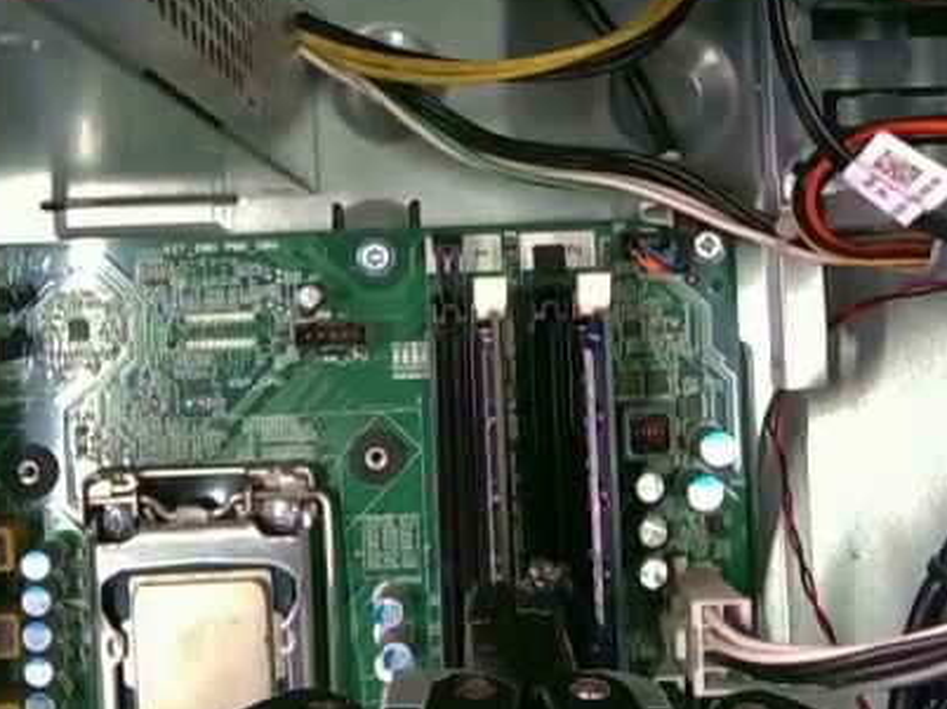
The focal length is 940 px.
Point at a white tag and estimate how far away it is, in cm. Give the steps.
Pixel: (896, 177)
Edges: (863, 149), (938, 206)
Apparent span = sqrt((938 - 863)**2 + (206 - 149)**2) = 94 px
Physical span ~ 1.3 cm
Depth = focal length * physical span / apparent span = 940 * 1.3 / 94 = 13.0 cm
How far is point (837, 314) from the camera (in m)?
0.22
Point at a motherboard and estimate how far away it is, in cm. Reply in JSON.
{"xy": [53, 505], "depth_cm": 20.2}
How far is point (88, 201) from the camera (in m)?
0.21
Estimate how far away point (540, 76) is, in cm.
18.4
